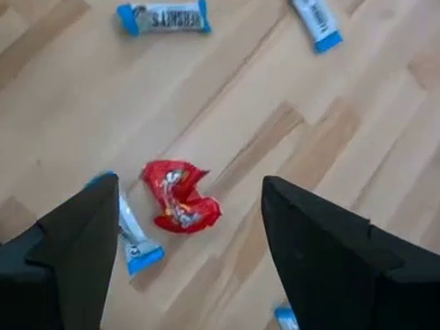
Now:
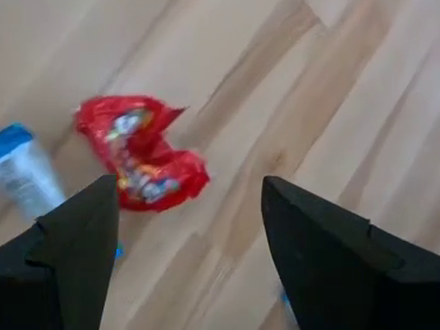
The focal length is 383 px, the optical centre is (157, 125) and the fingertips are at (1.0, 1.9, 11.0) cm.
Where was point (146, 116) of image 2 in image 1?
[185, 173]
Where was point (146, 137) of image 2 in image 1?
[184, 187]
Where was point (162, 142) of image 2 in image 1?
[194, 191]
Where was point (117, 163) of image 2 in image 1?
[165, 200]
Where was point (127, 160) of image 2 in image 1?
[172, 199]
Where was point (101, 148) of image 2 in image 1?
[157, 190]
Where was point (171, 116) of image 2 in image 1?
[200, 175]
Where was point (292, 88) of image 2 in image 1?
[285, 163]
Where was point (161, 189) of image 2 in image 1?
[191, 219]
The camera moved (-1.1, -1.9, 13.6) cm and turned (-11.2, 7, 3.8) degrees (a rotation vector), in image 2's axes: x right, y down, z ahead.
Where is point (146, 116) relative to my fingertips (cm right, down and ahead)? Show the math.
Same point in image 1: (185, 173)
Lens distortion: small, but the point shifts too little to triangulate reliably
Estimated depth ≈ 20.1 cm
Right of the camera = (x - centre x) × depth / focal length = (146 - 157) × 20.1 / 383 = -0.6 cm
Down from the camera = (y - centre y) × depth / focal length = (116 - 125) × 20.1 / 383 = -0.5 cm
From the fingertips = (right, down, depth) - fingertips = (-0.6, -0.5, 20.1) - (1.0, 1.9, 11.0) = (-1.6, -2.4, 9.1) cm
Between the fingers? no
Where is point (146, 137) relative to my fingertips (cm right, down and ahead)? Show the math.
Same point in image 1: (184, 187)
Lens distortion: small
Without the rotation = (184, 187) rotated by (11.2, -7, -3.8) degrees = (139, 111)
Shift in y = 111 - 137 = -26 px
Pixels from centre = 111 - 125 = -14 px
Depth = (focal length × move down - pixels from centre × move ahead) / shift = (383 × (-1.9) - (-14) × 13.6) / (-26) = (-727.7 - (-190.4)) / (-26) = -537.3 / (-26) = 20.7 cm
Right of the camera = (x - centre x) × depth / focal length = (146 - 157) × 20.7 / 383 = -0.6 cm
Down from the camera = (y - centre y) × depth / focal length = (137 - 125) × 20.7 / 383 = 0.6 cm
From the fingertips = (right, down, depth) - fingertips = (-0.6, 0.6, 20.7) - (1.0, 1.9, 11.0) = (-1.6, -1.3, 9.7) cm
Between the fingers? no
